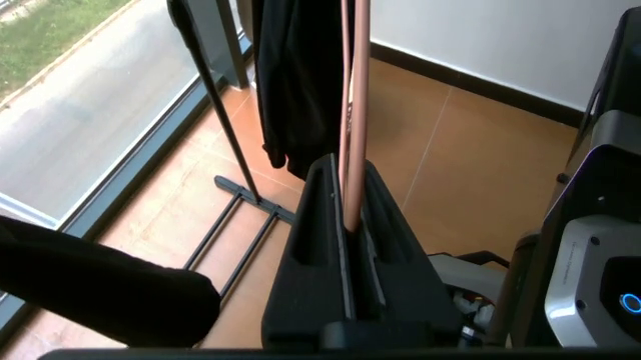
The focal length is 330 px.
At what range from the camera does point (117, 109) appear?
120.2cm

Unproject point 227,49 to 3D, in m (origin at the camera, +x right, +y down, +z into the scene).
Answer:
(-0.369, -0.534, 1.318)

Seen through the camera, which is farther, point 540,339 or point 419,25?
point 419,25

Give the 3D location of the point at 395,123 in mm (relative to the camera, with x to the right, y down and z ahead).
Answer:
(320, -238, 1355)

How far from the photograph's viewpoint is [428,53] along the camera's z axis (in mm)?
1359

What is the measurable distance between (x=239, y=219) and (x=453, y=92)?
106.5 cm

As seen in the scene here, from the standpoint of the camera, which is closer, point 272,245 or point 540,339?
point 540,339

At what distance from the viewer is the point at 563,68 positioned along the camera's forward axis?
1.144 m

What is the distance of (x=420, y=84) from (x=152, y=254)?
129.6 cm

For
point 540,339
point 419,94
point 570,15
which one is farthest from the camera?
point 419,94

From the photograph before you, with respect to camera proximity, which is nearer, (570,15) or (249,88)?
(570,15)

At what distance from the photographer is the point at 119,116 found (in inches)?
48.19

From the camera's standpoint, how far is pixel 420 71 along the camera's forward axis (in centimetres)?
144.5

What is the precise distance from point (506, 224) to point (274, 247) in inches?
31.95

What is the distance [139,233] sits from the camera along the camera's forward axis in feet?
3.833

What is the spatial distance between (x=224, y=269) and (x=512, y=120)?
4.219 ft

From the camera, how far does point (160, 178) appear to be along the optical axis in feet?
4.212

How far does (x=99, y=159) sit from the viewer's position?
121.7 centimetres

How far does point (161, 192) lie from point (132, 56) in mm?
510

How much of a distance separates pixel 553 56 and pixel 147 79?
1.506 m

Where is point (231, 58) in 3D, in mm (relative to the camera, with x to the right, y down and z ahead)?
(-363, -512, 1356)

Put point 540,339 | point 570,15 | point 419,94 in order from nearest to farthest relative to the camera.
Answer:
point 540,339
point 570,15
point 419,94

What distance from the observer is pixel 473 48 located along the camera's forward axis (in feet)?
4.083
